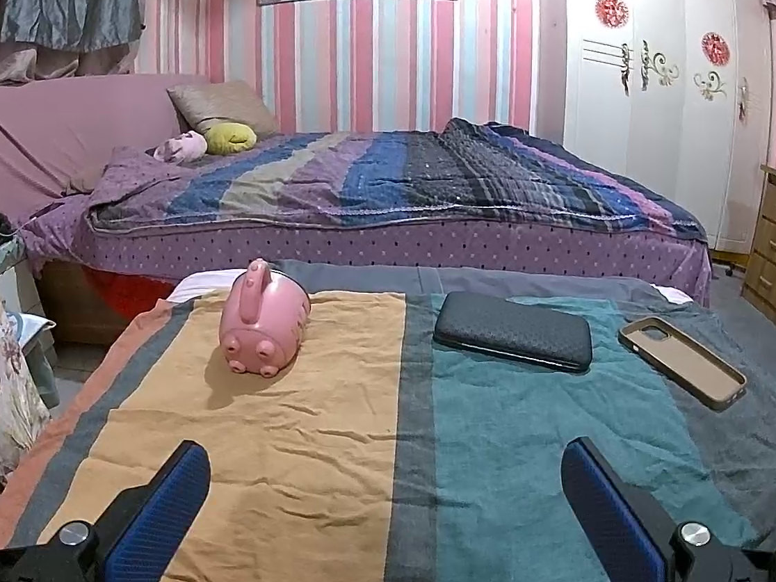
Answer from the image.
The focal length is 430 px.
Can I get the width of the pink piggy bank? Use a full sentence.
A gripper closing on the pink piggy bank needs an opening of about 7.1 cm.
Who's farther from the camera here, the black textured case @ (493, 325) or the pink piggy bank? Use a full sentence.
Depth comparison of the black textured case @ (493, 325) and the pink piggy bank: the farther is the black textured case.
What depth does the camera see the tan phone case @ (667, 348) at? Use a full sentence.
The distance between the lens and the tan phone case @ (667, 348) is 38.3 cm.
